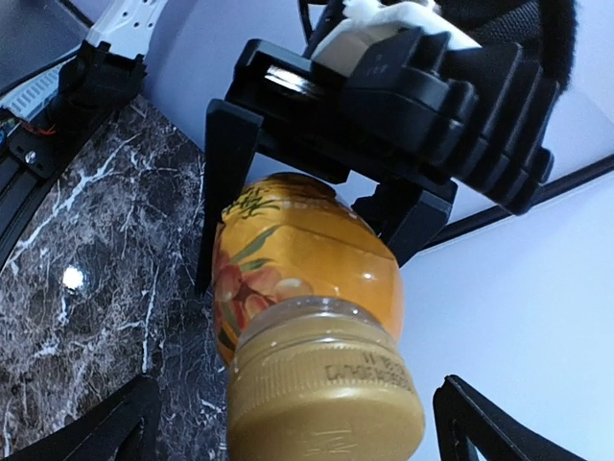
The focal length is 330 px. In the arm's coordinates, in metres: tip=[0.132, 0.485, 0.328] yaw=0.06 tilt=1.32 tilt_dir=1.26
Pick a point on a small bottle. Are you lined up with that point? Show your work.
Small bottle: at (308, 285)
Going straight down, the gripper lands at: (46, 396)
Offset right in the picture ≈ -0.034 m (measured in the arm's xy plane; from this camera angle, the point appears right of the landing spot)
Offset up in the picture ≈ 0.017 m
Picture right, in the arm's axes = (cos(yaw), sin(yaw)) = (cos(0.06), sin(0.06)) = (0.998, 0.060)
Picture up, in the arm's axes = (-sin(yaw), cos(yaw)) = (-0.060, 0.998)
Move = offset right × picture right + offset up × picture up = -0.034 × (0.998, 0.060) + 0.017 × (-0.060, 0.998) = (-0.035, 0.015) m
New position = tip + move = (0.132, 0.485) + (-0.035, 0.015) = (0.097, 0.500) m
Length of the move = √((-0.035)² + 0.015²) = 0.038 m
Lined up (within 0.02 m)? 0.038 ≥ 0.02, so no
